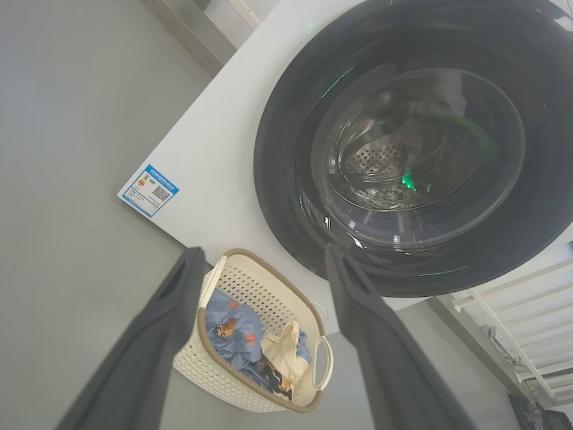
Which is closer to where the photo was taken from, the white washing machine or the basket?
The white washing machine.
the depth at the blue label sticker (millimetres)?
Around 544 mm.
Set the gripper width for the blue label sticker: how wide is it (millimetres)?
Around 63 mm.
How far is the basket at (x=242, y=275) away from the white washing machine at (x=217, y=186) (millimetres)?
Around 200 mm.
